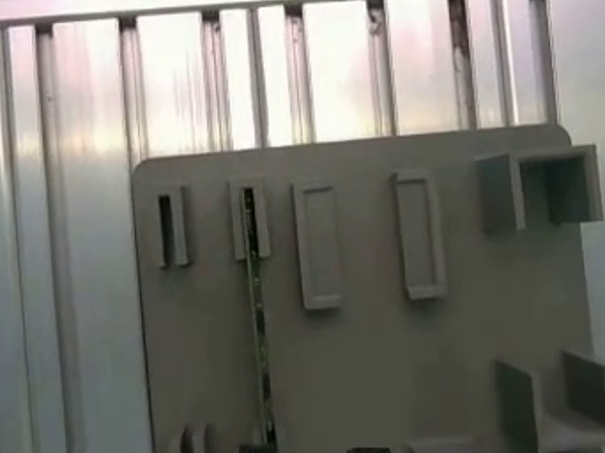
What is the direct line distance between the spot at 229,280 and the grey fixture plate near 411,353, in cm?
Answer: approx. 9.1 cm
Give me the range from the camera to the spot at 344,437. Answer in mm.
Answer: approx. 326 mm
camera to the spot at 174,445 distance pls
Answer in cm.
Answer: approx. 30.1 cm
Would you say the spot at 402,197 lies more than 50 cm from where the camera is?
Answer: no
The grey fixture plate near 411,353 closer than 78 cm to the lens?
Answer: yes
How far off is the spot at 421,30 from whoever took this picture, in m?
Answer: approx. 0.338 m
